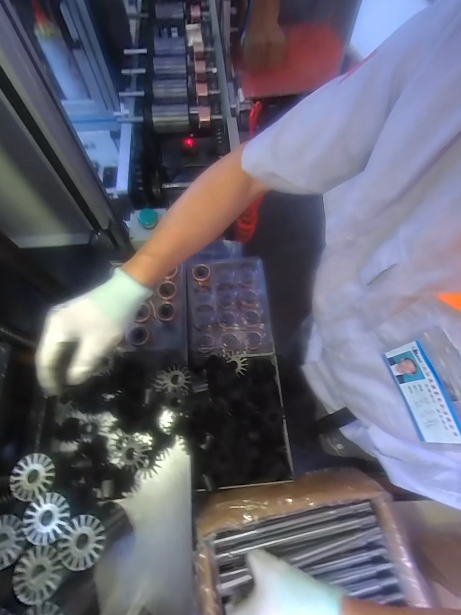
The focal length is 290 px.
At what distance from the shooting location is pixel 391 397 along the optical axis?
0.31 m

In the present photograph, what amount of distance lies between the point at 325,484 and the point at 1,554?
43.3cm

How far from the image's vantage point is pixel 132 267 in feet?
1.11

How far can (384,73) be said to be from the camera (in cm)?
23.5

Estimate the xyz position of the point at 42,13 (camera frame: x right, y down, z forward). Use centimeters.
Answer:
(-42.5, -66.4, 64.5)

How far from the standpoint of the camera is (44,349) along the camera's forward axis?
30.1 cm

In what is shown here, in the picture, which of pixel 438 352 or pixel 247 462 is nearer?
pixel 438 352

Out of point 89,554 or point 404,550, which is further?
point 404,550

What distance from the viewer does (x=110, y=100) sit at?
828mm

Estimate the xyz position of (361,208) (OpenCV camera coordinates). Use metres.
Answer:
(0.125, -0.094, 0.272)

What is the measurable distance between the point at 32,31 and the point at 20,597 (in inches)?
42.04

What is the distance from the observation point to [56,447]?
44.9cm

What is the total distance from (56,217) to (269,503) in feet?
2.11

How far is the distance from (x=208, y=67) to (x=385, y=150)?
0.74m

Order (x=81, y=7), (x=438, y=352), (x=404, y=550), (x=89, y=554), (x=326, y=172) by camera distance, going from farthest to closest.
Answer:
(x=81, y=7) > (x=404, y=550) > (x=89, y=554) > (x=326, y=172) > (x=438, y=352)

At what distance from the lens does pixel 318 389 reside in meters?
0.53

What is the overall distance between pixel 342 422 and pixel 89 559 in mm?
379

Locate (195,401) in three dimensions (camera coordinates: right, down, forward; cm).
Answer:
(-5.8, 15.4, 46.9)

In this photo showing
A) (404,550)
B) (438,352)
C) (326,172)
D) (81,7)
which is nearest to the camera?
(438,352)

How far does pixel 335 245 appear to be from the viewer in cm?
31.7

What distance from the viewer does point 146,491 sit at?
0.43 metres

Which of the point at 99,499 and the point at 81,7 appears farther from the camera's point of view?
the point at 81,7

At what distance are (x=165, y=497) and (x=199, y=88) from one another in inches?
33.41
